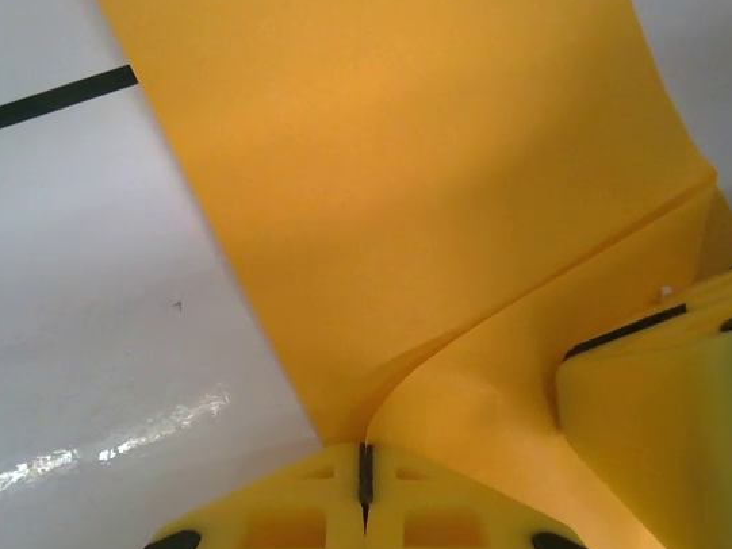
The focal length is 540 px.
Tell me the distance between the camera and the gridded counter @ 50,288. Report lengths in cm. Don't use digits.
Nine centimetres

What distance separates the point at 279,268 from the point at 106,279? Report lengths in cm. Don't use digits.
Three centimetres

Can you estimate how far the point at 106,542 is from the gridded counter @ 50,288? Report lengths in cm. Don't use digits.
Four centimetres

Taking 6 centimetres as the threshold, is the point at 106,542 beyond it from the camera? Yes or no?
Yes

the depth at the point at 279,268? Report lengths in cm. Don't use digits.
Ten centimetres

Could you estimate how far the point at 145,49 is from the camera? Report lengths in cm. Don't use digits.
Ten centimetres

